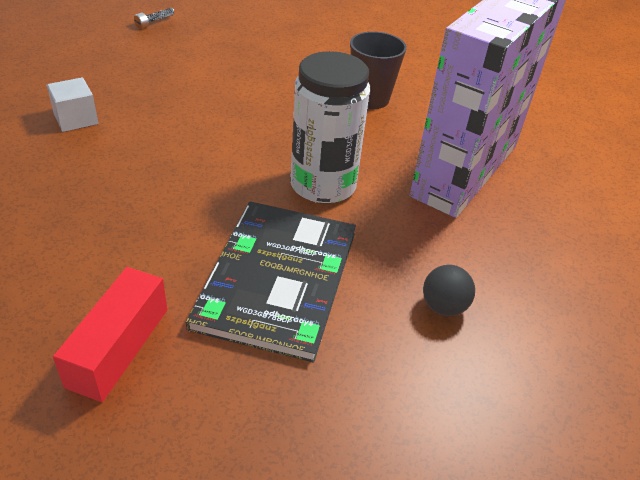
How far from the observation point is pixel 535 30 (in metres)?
0.638

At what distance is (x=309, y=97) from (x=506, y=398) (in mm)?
333

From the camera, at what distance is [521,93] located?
713 mm

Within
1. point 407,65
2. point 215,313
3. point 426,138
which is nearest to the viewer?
point 215,313

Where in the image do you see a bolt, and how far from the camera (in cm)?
[152,17], 98.7 cm

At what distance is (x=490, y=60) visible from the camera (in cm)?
58.8

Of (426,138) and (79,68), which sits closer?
(426,138)

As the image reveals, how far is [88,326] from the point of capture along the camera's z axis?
518 mm

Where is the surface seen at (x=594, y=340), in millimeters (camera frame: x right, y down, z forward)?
(258, 94, 602)

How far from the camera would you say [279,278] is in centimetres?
61.2

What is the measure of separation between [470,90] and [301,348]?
0.294 metres

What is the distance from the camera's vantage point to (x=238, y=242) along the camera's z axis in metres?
0.644

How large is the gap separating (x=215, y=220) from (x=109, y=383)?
0.730ft

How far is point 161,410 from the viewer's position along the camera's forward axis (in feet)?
1.696

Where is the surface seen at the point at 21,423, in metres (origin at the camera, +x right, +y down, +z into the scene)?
(-0.233, 0.143, 0.500)

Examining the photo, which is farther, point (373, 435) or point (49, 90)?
point (49, 90)

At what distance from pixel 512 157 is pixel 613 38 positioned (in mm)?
441

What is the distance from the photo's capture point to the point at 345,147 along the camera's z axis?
663 millimetres
